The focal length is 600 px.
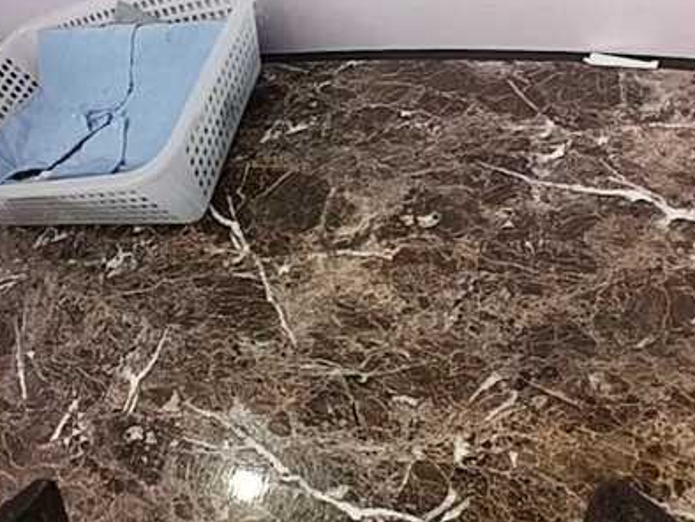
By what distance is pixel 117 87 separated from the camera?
0.567m

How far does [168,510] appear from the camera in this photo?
36.0 centimetres

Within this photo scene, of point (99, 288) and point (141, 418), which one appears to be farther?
point (99, 288)

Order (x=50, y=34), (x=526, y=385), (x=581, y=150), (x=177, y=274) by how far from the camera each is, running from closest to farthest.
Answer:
(x=526, y=385)
(x=581, y=150)
(x=177, y=274)
(x=50, y=34)

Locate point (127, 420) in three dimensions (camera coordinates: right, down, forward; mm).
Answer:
(-156, 117, 406)

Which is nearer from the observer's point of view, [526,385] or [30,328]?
[526,385]

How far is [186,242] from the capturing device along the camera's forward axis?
479 millimetres

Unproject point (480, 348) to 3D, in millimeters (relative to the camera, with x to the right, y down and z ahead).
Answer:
(81, 54, 362)

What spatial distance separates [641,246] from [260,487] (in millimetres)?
286

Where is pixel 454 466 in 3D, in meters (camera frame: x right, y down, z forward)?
(0.061, 0.118, 0.330)

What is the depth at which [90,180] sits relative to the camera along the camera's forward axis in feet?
1.320

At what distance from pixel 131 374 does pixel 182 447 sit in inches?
3.01

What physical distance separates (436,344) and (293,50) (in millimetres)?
369

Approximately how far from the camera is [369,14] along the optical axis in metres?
0.530

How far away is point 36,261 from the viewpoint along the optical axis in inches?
20.73

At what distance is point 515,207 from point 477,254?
4.5cm

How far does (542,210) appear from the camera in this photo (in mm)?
400

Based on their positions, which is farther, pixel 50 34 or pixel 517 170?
pixel 50 34

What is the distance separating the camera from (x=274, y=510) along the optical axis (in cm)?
34.4

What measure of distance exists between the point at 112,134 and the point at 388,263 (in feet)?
0.956

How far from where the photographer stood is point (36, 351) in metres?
0.466

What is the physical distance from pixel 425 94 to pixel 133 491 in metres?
0.382

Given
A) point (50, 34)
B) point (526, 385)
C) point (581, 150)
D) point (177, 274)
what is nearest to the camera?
point (526, 385)
